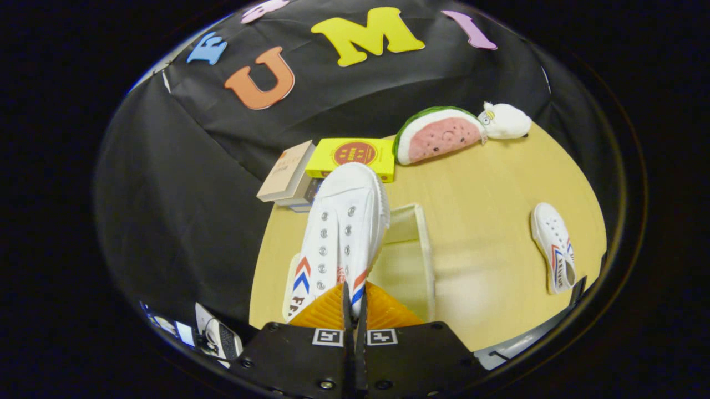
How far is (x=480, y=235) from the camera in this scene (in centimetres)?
30.9

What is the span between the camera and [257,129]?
69.7 cm

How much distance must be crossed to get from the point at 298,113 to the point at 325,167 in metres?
0.39

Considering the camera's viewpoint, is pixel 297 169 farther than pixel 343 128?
No

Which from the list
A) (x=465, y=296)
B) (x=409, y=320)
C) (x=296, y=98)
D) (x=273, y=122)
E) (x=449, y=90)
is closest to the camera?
(x=409, y=320)

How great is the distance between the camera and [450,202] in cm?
39.2

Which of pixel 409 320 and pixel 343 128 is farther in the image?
pixel 343 128

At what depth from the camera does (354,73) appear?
509 mm

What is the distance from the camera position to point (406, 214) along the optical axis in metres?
0.25

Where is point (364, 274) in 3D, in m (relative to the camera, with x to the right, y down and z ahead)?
(0.003, 0.062, 0.126)

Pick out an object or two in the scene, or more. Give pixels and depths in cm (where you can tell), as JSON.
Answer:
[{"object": "white plush toy", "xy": [505, 120]}, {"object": "wooden table", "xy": [488, 183], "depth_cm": 36.8}, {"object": "yellow box", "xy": [353, 155], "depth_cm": 52.5}, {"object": "shoe", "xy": [341, 233]}, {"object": "watermelon plush", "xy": [441, 133], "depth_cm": 41.4}, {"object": "storage box", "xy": [424, 249]}]

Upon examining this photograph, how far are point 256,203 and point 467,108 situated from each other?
3.995 ft

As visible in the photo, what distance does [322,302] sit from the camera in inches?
4.06

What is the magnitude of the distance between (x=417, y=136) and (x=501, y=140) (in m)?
0.32

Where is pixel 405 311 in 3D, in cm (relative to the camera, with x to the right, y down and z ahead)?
(2.8, 7.8, 9.0)

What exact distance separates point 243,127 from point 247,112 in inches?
3.87

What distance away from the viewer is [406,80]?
0.51 m

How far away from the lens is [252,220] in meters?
0.86
